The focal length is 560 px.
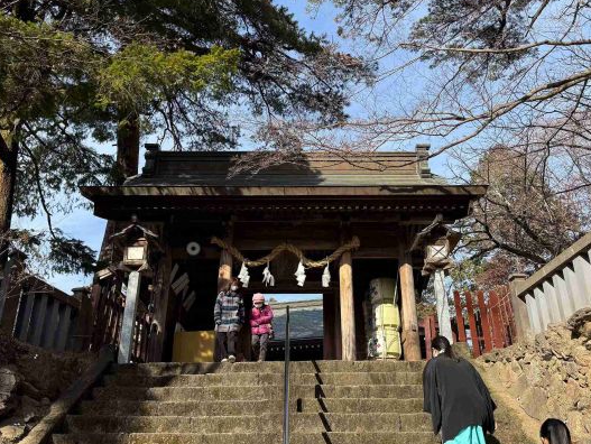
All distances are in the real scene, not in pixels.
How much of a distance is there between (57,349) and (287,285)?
4.35m

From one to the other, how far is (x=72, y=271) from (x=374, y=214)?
610 centimetres

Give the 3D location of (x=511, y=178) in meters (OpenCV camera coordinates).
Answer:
(5.10, -1.02, 13.00)

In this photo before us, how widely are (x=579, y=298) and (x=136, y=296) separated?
6.18 m

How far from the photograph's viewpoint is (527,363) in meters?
6.65

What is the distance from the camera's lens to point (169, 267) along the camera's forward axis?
9.92 metres

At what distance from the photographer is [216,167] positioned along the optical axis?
11260 mm

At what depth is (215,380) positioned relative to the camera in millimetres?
6940

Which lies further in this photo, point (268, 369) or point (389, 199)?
point (389, 199)

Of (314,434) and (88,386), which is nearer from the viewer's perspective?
(314,434)

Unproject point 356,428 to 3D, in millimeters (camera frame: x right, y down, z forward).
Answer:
(620, 2111, 5708)

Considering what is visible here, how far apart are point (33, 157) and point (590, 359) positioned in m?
10.0

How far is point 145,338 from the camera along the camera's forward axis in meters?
9.81

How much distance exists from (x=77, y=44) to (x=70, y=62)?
388 mm

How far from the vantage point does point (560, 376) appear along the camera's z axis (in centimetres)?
577

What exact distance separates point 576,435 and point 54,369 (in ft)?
20.7

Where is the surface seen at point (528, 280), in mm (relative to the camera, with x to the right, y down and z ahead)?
(2957, 744, 7008)

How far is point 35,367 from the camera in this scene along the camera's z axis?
7.24m

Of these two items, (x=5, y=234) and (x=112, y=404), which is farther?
(x=5, y=234)

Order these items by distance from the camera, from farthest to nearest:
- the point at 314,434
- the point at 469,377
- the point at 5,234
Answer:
the point at 5,234 > the point at 314,434 > the point at 469,377

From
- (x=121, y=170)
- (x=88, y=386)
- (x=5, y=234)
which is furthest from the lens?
(x=121, y=170)

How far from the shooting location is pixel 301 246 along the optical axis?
10.1 m

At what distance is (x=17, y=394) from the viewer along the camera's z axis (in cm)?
667
